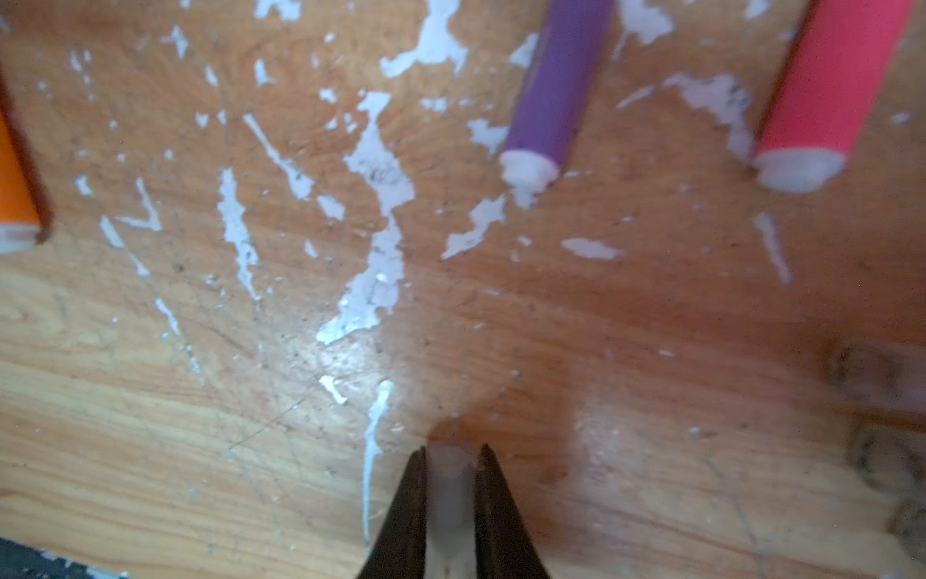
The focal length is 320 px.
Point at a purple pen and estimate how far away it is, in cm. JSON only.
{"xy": [556, 85], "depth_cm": 7.7}
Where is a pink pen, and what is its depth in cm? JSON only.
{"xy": [826, 90], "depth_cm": 7.3}
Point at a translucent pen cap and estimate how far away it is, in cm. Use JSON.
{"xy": [450, 481], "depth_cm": 7.9}
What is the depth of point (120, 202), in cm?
10.3
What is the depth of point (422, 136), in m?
0.09
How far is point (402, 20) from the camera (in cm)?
9.0
